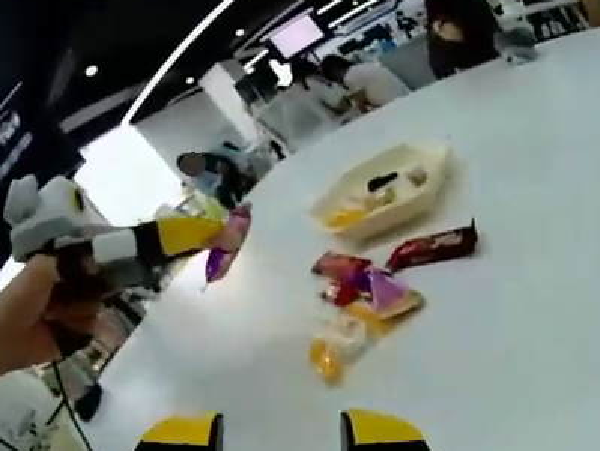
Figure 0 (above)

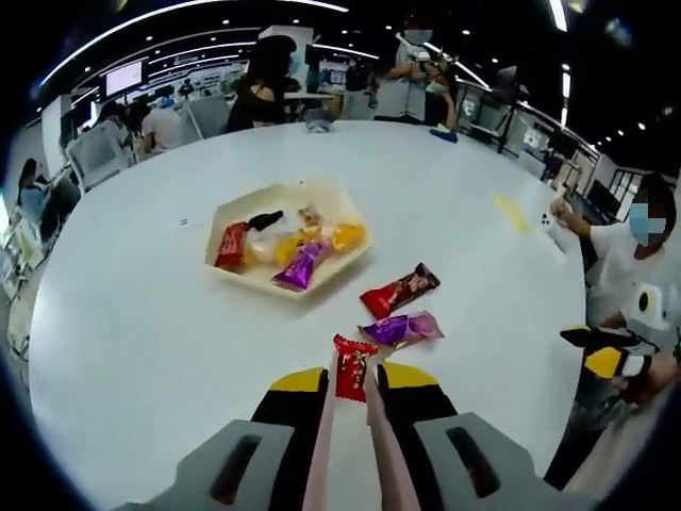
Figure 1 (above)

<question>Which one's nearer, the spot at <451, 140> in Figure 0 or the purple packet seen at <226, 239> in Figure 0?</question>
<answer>purple packet seen at <226, 239> in Figure 0</answer>
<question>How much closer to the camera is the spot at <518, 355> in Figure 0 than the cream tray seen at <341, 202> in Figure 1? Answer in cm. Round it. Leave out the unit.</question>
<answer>18</answer>
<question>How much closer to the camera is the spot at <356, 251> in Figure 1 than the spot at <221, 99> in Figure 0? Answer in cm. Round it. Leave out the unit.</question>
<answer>505</answer>
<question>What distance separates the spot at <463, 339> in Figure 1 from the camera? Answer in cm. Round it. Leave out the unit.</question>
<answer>22</answer>
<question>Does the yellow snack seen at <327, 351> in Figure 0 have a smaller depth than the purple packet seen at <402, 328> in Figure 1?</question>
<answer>No</answer>
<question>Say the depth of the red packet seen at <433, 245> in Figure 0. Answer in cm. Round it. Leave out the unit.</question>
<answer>27</answer>
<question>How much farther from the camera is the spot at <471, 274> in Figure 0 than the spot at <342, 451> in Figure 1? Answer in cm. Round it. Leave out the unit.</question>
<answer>10</answer>
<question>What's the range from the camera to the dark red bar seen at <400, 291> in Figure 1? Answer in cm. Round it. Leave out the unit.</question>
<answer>24</answer>
